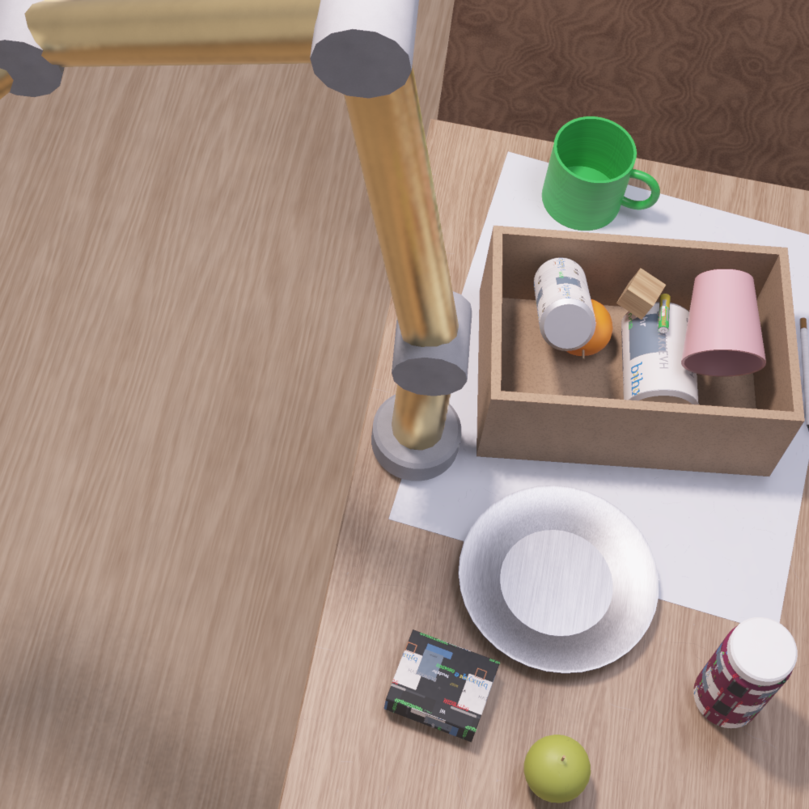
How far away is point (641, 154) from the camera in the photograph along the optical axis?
2.244 meters

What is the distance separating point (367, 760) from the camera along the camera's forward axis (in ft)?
4.665

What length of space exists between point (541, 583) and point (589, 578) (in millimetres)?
48

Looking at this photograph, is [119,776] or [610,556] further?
[119,776]

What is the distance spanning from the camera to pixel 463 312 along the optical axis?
1.399 meters

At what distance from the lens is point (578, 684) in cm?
147.2

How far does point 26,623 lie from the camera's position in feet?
7.955

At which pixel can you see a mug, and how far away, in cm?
[592, 160], 175.0 cm

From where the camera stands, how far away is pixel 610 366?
163.9cm

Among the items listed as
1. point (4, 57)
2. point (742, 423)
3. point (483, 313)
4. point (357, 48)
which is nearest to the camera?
point (357, 48)

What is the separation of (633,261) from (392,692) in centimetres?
50.7

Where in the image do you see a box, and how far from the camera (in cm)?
(442,685), 143.0 cm

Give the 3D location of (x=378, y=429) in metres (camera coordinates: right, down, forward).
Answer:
(-0.026, 0.025, 1.546)

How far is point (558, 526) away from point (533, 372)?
0.176m

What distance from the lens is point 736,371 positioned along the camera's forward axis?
156.8 cm

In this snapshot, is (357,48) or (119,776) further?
(119,776)

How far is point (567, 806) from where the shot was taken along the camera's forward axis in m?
1.415

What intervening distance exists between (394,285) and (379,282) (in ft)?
4.865

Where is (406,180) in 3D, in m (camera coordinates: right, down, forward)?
(0.002, -0.167, 1.167)
